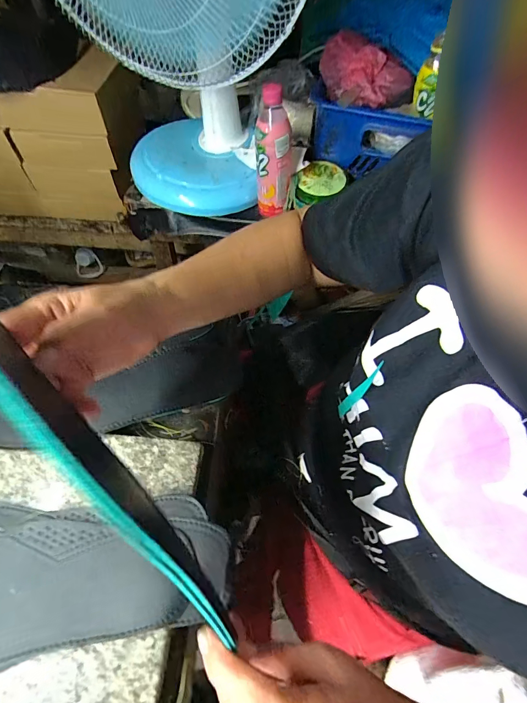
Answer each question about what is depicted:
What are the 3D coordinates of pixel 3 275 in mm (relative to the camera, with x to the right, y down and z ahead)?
(-778, -227, 1055)

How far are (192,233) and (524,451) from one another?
655mm

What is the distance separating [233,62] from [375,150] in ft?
0.955

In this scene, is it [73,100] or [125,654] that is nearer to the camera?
[125,654]

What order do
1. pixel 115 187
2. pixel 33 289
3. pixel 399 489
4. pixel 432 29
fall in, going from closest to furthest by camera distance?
pixel 399 489 → pixel 33 289 → pixel 432 29 → pixel 115 187

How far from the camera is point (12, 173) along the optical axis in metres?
0.854

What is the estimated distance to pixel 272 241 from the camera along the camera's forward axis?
34.8 centimetres

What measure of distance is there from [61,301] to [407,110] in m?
0.660

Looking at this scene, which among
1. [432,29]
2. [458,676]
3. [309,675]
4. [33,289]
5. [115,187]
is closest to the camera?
[309,675]

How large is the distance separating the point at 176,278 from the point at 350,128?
0.508 metres

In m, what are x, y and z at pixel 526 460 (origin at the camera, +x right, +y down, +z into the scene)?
(0.137, 0.057, 0.184)

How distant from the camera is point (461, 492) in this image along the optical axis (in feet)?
0.747

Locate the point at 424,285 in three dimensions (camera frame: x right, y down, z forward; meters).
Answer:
(0.110, -0.045, 0.242)

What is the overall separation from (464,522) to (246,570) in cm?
33.0

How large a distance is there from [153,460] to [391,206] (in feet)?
0.976

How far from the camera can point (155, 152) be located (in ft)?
2.214

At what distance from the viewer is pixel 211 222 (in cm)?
68.9

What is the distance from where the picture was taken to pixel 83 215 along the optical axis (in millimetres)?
894

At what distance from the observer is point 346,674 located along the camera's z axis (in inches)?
8.26

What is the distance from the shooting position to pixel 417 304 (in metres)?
0.251

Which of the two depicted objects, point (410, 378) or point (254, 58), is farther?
point (254, 58)

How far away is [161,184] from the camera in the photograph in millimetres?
660
